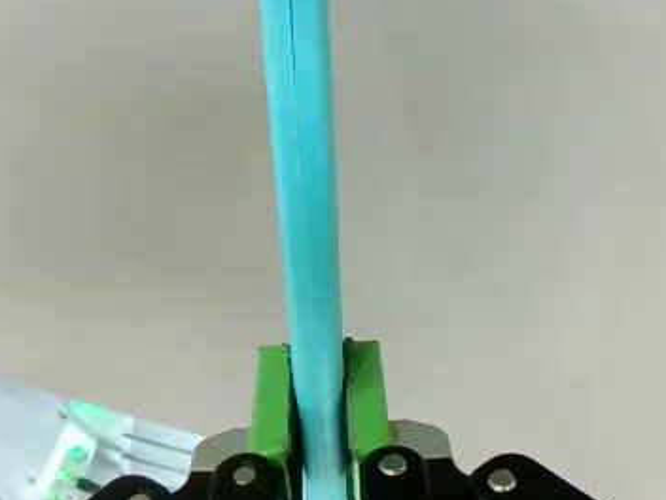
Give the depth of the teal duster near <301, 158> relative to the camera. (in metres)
about 0.116 m
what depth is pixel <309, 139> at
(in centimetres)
about 11.5 cm
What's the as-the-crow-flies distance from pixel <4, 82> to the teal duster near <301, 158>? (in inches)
about 11.3 in
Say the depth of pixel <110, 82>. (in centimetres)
about 33.2 cm
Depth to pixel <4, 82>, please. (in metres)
about 0.335 m
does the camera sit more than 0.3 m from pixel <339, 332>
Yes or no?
no
